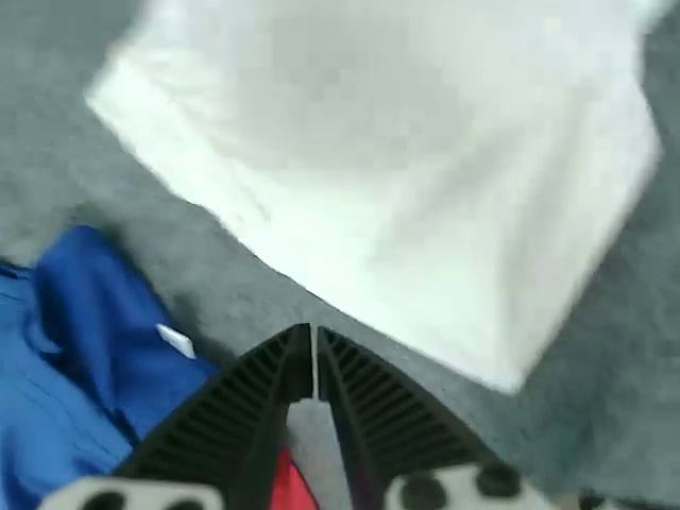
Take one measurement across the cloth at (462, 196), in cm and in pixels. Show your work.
Actual span: about 19.7 cm
Endpoints: (180, 196), (639, 196)
Apparent span = 639 - 180 = 459 px
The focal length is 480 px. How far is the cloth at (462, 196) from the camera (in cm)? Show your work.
Distance = focal length * actual span / apparent span = 480 * 19.7 / 459 = 20.6 cm
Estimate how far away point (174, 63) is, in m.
0.209
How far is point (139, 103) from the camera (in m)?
0.215
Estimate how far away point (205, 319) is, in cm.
23.3
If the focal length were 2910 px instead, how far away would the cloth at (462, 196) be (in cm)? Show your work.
Distance = focal length * actual span / apparent span = 2910 * 19.7 / 459 = 124.9 cm
